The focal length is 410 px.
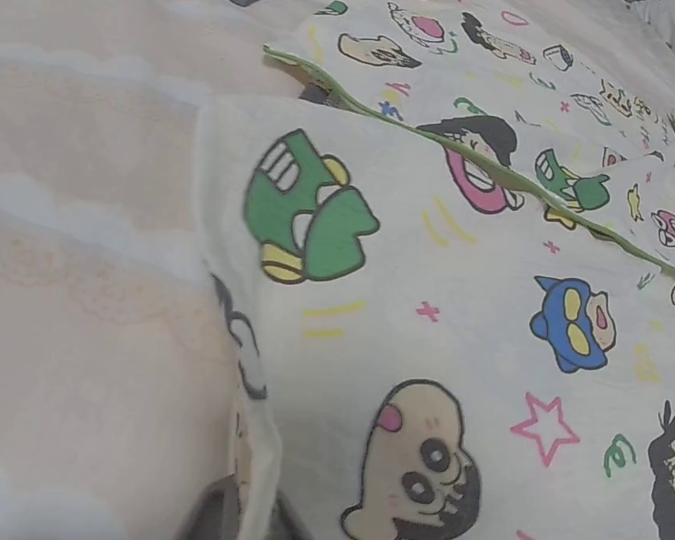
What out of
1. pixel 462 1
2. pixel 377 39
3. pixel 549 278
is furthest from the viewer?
pixel 462 1

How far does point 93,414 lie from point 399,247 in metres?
0.100

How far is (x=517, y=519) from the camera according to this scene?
104 millimetres

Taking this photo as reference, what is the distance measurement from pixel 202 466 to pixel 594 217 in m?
0.204

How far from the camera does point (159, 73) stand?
15.2 cm

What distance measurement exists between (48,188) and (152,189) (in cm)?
3.4

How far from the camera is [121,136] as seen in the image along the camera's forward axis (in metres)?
0.126

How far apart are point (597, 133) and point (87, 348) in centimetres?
31.9

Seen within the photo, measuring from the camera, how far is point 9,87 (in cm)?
12.1

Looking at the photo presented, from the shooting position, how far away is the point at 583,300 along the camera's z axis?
0.527 feet

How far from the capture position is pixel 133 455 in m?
0.078

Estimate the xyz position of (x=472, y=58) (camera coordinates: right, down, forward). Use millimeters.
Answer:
(86, -126, 235)

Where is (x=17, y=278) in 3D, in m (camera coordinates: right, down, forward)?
(-0.084, 0.002, 0.087)

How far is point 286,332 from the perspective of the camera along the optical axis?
0.349 feet

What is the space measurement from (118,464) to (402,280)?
9.3cm

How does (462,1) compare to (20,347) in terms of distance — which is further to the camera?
(462,1)

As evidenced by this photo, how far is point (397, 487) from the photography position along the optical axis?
9.7 cm

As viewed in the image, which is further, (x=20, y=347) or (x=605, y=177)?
(x=605, y=177)

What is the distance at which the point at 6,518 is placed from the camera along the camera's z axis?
0.060 meters

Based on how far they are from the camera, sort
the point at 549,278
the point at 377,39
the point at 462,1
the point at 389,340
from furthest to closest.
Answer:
the point at 462,1 > the point at 377,39 > the point at 549,278 > the point at 389,340

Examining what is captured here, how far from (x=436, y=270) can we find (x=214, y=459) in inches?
3.48

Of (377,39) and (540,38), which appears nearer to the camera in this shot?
(377,39)

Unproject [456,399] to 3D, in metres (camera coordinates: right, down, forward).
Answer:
(0.035, 0.036, 0.116)
